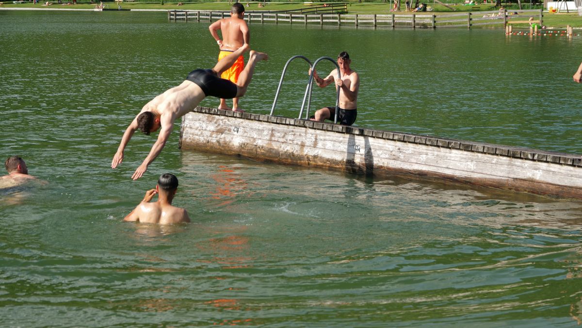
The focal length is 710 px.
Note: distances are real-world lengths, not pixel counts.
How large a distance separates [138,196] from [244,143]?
132 inches

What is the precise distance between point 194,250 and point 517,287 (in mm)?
4105

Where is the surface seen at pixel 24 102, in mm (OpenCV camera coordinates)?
(-8315, -1926, 22109)

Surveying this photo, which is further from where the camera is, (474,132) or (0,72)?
(0,72)

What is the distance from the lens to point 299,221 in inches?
422

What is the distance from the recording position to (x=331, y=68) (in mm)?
31438

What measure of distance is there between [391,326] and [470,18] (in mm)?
51795

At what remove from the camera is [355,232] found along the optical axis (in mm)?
10219

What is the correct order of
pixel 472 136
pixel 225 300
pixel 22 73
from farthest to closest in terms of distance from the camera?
pixel 22 73 > pixel 472 136 > pixel 225 300

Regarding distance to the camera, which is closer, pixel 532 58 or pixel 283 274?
pixel 283 274

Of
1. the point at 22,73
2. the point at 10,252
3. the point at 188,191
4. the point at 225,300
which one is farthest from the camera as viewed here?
the point at 22,73

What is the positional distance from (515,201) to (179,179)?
20.0 ft

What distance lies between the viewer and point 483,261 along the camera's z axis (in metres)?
9.07

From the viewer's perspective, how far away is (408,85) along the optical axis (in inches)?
1041

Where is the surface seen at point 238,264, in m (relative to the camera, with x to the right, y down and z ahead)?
(-0.66, 1.26, 8.95)

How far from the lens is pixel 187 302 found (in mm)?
7848

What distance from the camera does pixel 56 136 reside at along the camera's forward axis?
678 inches

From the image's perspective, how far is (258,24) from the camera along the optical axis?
6322cm

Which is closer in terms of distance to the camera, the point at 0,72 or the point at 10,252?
the point at 10,252

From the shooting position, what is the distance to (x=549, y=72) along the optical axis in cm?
2905

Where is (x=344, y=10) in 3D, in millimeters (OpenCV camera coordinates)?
(5445, -15595, 72125)

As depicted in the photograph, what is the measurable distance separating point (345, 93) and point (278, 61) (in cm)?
2061

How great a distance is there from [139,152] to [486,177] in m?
7.69
